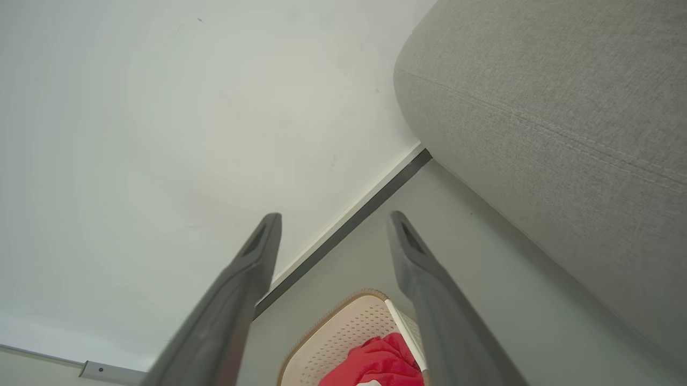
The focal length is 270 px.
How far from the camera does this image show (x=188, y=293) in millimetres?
780

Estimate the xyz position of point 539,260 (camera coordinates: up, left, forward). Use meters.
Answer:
(-0.077, -0.323, 0.429)

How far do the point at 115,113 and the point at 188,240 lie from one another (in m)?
0.327

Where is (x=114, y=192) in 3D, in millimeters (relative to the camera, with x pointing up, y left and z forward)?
(50, 515, 576)

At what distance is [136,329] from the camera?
81.4cm

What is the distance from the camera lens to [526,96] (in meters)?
0.219

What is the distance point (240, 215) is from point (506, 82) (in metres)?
0.617

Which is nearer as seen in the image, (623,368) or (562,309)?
(623,368)

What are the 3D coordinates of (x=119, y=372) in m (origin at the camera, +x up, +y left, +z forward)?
(-0.482, 0.682, 0.764)

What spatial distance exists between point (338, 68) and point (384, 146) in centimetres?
21.0

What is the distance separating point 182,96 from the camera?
1.666 feet

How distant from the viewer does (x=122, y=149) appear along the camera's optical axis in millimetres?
534

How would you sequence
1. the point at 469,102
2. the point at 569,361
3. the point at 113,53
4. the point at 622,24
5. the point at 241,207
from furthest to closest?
the point at 241,207, the point at 113,53, the point at 569,361, the point at 469,102, the point at 622,24

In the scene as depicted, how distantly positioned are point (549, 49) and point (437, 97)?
139 mm

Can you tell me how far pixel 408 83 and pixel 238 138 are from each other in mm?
373

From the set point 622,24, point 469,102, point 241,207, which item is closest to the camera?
point 622,24

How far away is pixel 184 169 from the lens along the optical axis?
22.99 inches

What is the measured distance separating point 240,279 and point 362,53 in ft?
1.888

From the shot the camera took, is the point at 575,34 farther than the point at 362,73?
No

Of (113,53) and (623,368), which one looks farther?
(113,53)

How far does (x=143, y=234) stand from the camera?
64.5cm

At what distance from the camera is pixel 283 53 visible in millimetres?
505

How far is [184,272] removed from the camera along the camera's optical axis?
0.736m
